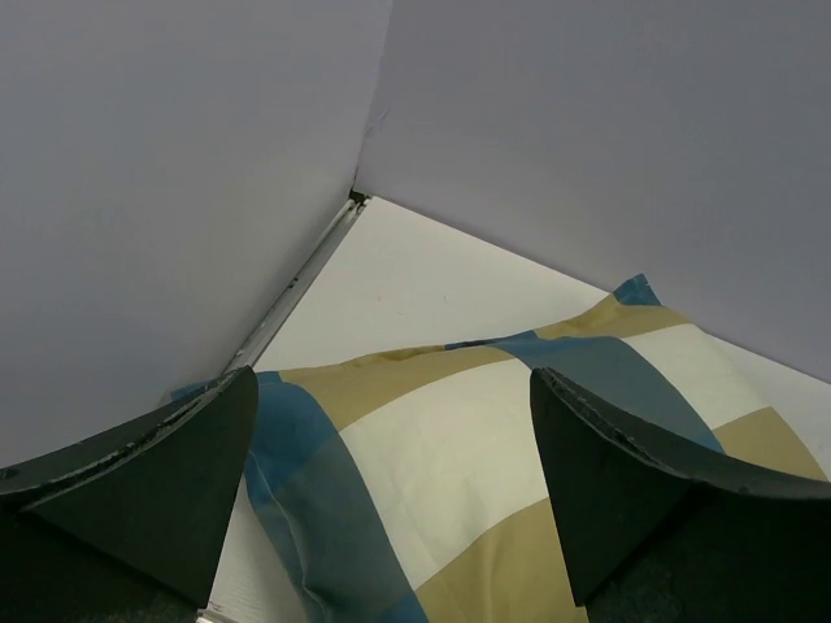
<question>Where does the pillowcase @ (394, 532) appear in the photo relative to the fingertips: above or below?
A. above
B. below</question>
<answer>B</answer>
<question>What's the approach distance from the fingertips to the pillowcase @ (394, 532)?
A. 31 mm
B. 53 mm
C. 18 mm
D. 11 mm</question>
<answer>A</answer>
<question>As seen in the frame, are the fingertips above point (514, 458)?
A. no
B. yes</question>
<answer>B</answer>
